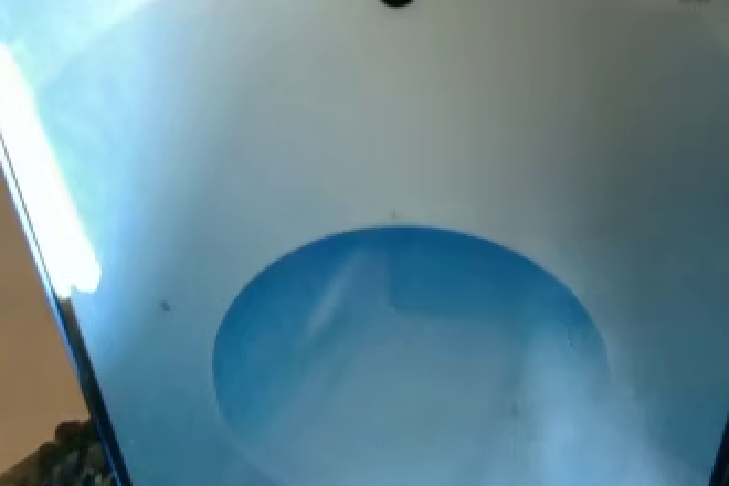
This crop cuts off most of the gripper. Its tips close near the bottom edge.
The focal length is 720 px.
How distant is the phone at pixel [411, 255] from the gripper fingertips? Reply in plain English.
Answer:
The distance from the fingertips to the phone at pixel [411, 255] is 38 mm.
